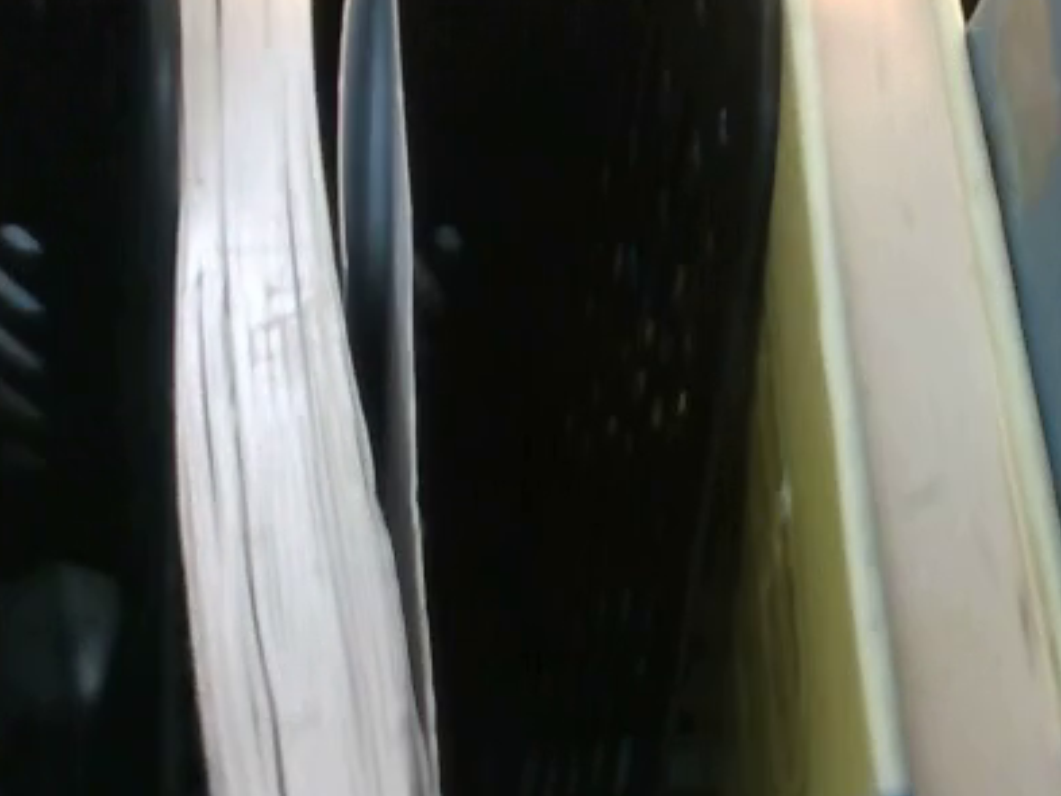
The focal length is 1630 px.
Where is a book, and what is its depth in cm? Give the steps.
Pixel: (306, 705)
Edges: (179, 454), (367, 437)
Apparent size = sqrt((367 - 179)**2 + (454 - 437)**2) = 189 px
Actual size ~ 1.8 cm
Distance from the camera = focal length * actual size / apparent size = 1630 * 1.8 / 189 = 15.5 cm
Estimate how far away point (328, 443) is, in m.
0.162
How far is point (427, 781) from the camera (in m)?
0.148
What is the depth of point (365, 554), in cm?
15.6
